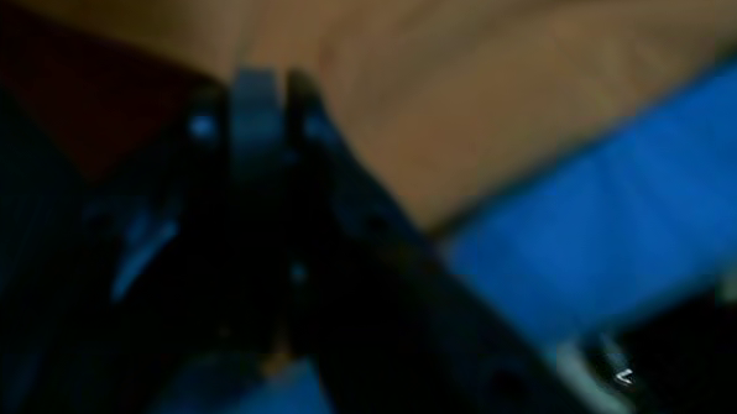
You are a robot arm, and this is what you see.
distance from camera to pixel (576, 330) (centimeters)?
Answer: 31 cm.
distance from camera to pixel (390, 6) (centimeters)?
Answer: 26 cm.
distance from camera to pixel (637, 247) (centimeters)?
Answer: 33 cm.
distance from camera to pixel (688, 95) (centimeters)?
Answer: 36 cm.
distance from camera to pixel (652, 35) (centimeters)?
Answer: 34 cm.
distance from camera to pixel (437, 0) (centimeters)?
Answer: 27 cm.
